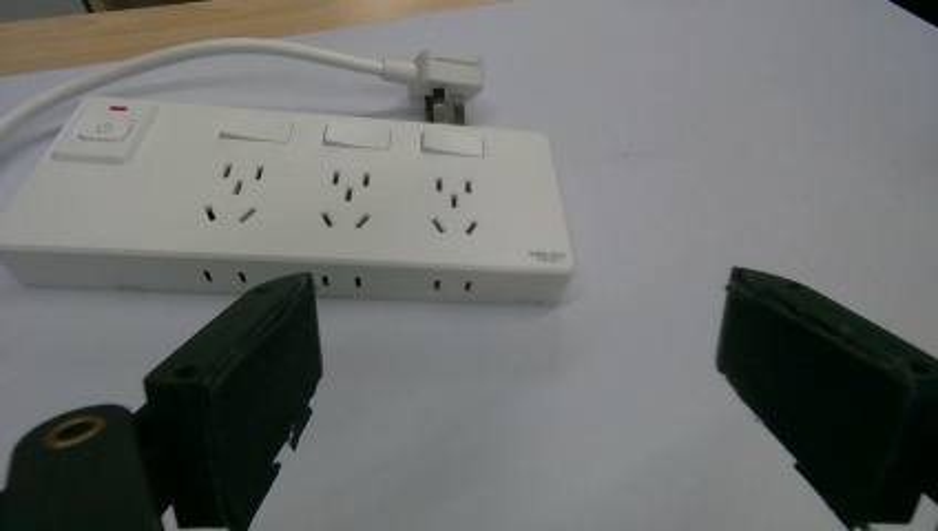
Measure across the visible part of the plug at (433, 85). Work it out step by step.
True span: about 4.5 cm
Endpoints: (398, 83), (482, 90)
Span in the image = sqrt((482 - 398)^2 + (90 - 83)^2) = 84 px
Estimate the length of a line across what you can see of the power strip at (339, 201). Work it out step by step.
True span: about 21.2 cm
Endpoints: (21, 190), (561, 209)
Span in the image = sqrt((561 - 21)^2 + (209 - 190)^2) = 540 px
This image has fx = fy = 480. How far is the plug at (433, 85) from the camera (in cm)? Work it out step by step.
Distance = focal length * true span / span in the image = 480 * 4.5 / 84 = 25.7 cm
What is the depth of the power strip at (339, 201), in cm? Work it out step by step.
Distance = focal length * true span / span in the image = 480 * 21.2 / 540 = 18.8 cm
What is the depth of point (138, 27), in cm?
32.5
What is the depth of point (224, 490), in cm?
6.4
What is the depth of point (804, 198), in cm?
27.9
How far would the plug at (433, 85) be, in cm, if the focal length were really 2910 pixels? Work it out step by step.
Distance = focal length * true span / span in the image = 2910 * 4.5 / 84 = 155.9 cm
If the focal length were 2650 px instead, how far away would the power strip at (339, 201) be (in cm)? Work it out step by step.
Distance = focal length * true span / span in the image = 2650 * 21.2 / 540 = 104.0 cm
